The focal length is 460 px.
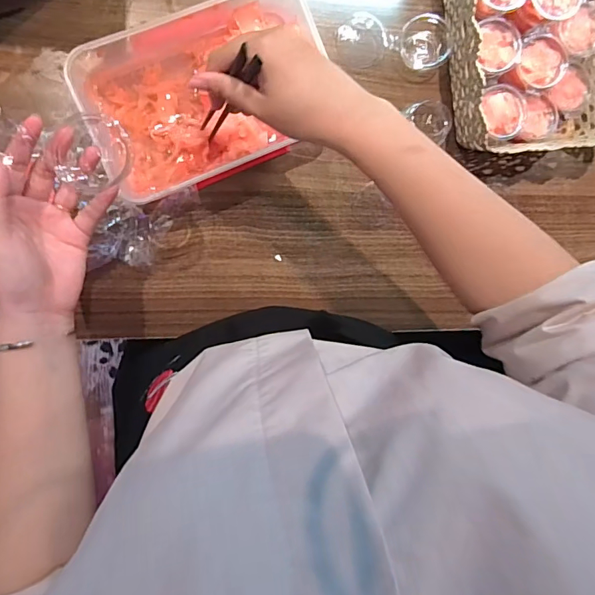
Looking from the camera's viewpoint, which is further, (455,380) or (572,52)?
(572,52)

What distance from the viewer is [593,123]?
1.828 feet

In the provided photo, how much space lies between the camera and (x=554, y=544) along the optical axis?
7.13 inches

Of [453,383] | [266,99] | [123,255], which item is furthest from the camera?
[123,255]

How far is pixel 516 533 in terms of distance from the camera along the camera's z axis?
7.31 inches

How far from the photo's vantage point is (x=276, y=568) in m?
0.19

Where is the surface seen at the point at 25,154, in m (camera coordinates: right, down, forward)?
(-0.214, -0.113, 0.334)

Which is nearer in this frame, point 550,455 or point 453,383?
point 550,455

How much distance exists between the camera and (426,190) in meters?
0.32

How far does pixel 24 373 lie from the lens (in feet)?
1.14

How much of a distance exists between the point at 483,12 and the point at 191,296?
1.511 ft

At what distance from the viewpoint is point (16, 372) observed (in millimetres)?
345

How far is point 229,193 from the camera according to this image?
1.717 ft

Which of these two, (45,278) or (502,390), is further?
(45,278)

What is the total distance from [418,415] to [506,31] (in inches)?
18.95

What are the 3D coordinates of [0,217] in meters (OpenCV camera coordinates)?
(-0.217, -0.060, 0.316)

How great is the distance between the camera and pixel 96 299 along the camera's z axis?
52.2 cm

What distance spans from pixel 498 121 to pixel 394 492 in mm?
459

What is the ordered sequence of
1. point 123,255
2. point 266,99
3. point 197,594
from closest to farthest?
1. point 197,594
2. point 266,99
3. point 123,255

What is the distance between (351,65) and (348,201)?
166 mm

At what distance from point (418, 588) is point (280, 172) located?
43.4cm

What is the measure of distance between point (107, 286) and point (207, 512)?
38.6cm

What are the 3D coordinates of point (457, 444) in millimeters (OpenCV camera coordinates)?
(67, 59, 211)
